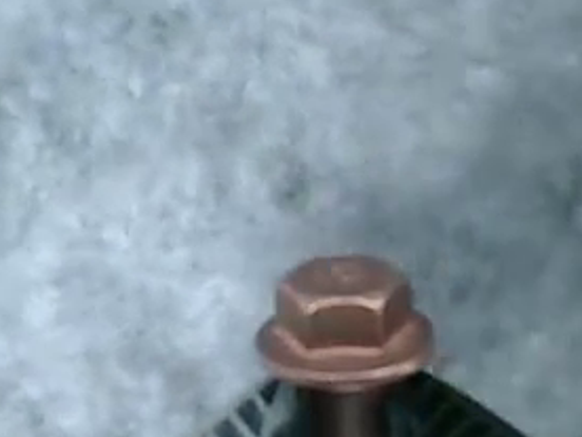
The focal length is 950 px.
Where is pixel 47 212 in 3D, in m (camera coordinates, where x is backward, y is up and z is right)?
(-0.139, 0.001, -0.033)

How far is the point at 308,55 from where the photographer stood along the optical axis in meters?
0.13

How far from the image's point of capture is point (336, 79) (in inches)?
5.26

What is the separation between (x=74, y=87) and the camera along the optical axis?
136 mm

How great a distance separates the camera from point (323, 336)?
112mm

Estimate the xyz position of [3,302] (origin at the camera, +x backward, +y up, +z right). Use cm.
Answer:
(-14.2, -1.2, -4.0)

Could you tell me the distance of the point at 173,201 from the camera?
0.14m

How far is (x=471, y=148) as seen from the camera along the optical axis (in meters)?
0.13

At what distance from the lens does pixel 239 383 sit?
0.465 feet

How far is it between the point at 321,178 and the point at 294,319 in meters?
0.03

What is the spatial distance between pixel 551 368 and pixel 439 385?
0.03 meters

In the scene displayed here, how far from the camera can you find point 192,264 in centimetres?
13.9

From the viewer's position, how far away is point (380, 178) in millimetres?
135

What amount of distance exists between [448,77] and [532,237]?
0.086ft

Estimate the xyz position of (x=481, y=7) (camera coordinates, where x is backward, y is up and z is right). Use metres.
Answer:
(-0.130, 0.029, 0.026)

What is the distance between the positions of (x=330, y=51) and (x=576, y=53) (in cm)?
3.4
